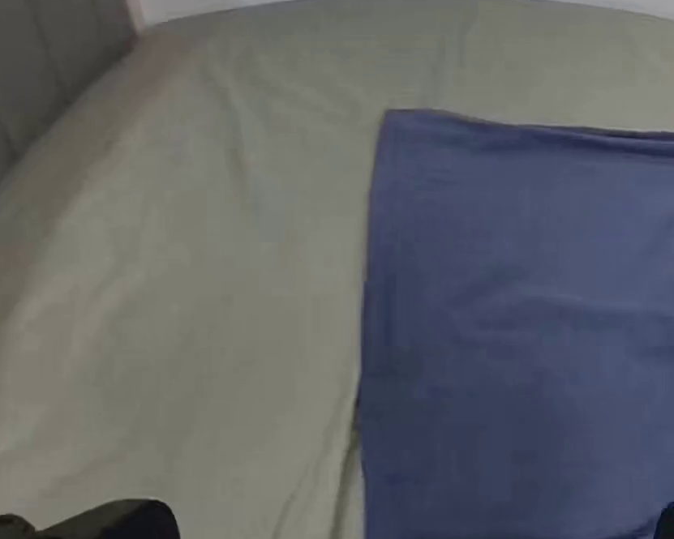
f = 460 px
If I'm looking through this camera, how far away is the point at column 161, row 493? (in centimetres) Use a full sentence.
From the viewpoint of this photo, the point at column 161, row 493 is 24.0 centimetres away.
How far do you reckon the point at column 276, row 316 is from the point at column 178, row 383? (in centimetres) Use a full sentence.
The Euclidean distance from the point at column 276, row 316 to the point at column 178, row 383 measures 8.1 centimetres.
What's the spatial distance between the point at column 204, row 158 and the point at column 271, row 156? (in centimetres) Use a full sentence.
As the crow flies, the point at column 204, row 158 to the point at column 271, row 156 is 7.5 centimetres.
The point at column 204, row 158 or the point at column 207, row 108: which one is nearer the camera? Use a full sentence.
Comparing how far the point at column 204, row 158 and the point at column 207, row 108 are from the camera, the nearer is the point at column 204, row 158.
Report the depth value at the point at column 271, row 156. (in centimetres) Use a full sentence.
Relative to the camera, the point at column 271, row 156 sits at a depth of 45.2 centimetres.
